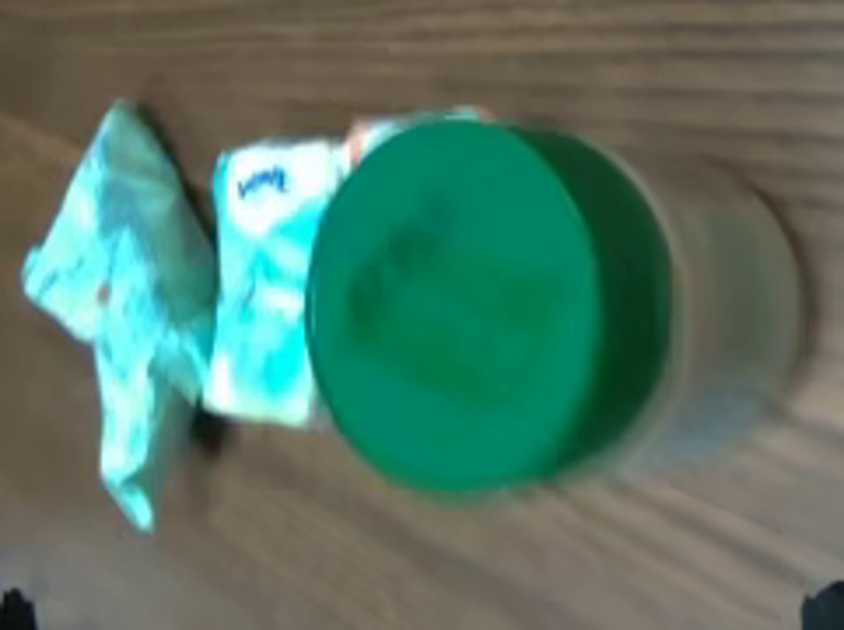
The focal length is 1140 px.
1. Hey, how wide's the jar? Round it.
6 centimetres.
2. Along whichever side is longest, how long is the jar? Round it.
10 centimetres.
